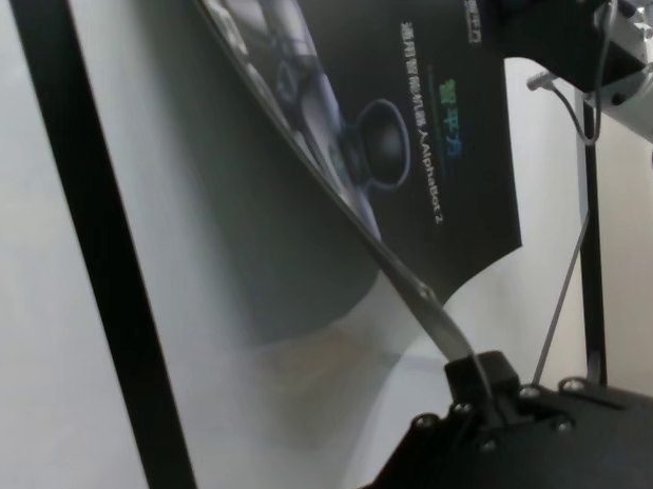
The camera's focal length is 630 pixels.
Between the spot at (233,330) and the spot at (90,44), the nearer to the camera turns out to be the spot at (90,44).
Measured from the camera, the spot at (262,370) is 0.222 meters away.
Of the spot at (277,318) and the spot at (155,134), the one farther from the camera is the spot at (277,318).
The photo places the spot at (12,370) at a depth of 0.134 meters.
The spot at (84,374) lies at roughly 0.151 meters from the camera.
